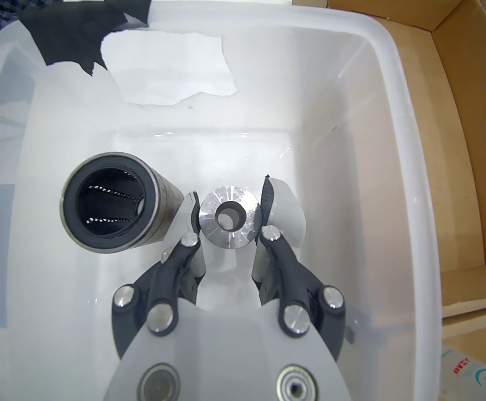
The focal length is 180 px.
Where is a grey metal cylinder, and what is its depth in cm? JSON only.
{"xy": [117, 204], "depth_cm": 11.0}
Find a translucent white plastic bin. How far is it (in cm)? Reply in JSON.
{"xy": [319, 114], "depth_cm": 12.9}
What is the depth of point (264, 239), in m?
0.09
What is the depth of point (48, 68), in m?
0.09
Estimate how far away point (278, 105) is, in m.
0.14
